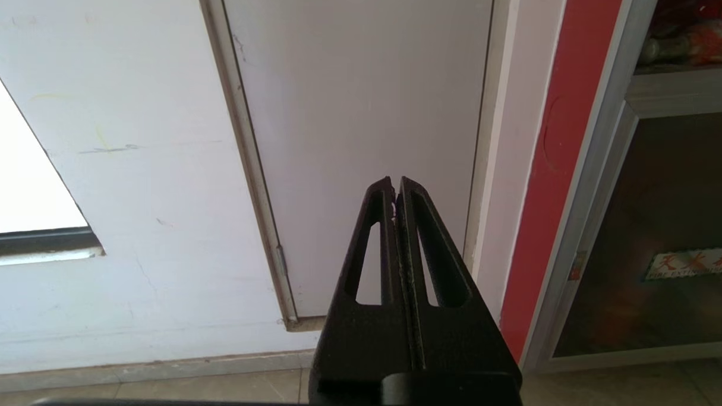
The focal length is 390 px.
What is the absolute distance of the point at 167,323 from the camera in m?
1.166

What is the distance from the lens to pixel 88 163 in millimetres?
863

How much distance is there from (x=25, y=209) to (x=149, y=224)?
1.120ft

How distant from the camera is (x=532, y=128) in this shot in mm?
824

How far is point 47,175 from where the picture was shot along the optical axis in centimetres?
93.1

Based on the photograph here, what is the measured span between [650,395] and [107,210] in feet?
4.830

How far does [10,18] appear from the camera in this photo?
0.694 metres

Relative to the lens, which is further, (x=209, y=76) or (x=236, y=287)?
(x=236, y=287)

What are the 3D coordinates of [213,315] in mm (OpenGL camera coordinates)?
(-443, -335, -1151)

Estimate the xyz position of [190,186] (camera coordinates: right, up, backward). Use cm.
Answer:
(-39.8, 3.8, -90.1)

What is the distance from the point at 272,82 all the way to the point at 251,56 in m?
0.064

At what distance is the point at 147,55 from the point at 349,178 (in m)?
0.482

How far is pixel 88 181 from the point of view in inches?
35.01

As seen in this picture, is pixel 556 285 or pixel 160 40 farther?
pixel 556 285

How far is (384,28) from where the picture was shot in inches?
29.46

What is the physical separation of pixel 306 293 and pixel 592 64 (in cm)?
89.5

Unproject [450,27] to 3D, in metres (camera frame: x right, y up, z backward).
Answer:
(0.171, 0.338, -0.750)

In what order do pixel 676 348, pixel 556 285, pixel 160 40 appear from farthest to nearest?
pixel 676 348
pixel 556 285
pixel 160 40

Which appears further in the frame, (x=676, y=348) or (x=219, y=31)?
(x=676, y=348)

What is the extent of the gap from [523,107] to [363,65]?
1.114ft

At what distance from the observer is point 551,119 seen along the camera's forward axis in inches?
30.40

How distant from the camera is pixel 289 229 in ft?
3.325

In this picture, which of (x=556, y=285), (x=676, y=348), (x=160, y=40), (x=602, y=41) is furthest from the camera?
(x=676, y=348)
